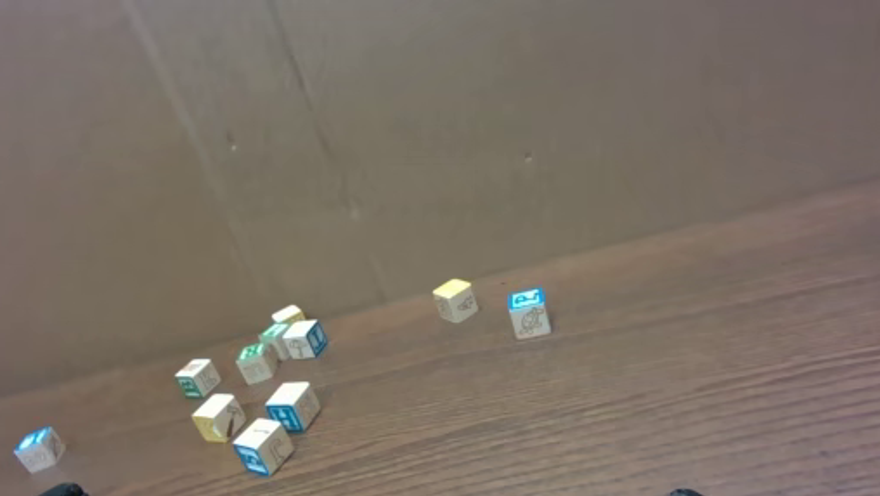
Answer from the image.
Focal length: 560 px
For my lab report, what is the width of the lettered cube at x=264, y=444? Roughly 42 millimetres.
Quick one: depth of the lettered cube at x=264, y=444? Roughly 431 millimetres.
